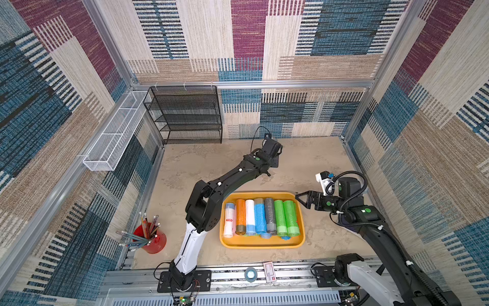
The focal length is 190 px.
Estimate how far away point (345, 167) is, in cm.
109.8
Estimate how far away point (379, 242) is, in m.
0.500
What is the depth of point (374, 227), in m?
0.523
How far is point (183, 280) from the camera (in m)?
0.637
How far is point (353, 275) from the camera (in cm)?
62.2
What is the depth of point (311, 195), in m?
0.690
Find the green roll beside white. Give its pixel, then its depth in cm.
(281, 225), 81.1 cm
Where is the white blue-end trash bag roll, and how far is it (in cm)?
(250, 207), 86.1 cm
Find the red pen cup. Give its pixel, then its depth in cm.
(147, 235), 79.0 cm
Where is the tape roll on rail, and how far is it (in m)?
(250, 280), 0.745 m
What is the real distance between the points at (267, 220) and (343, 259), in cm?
30.2
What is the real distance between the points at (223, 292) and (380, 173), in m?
0.901
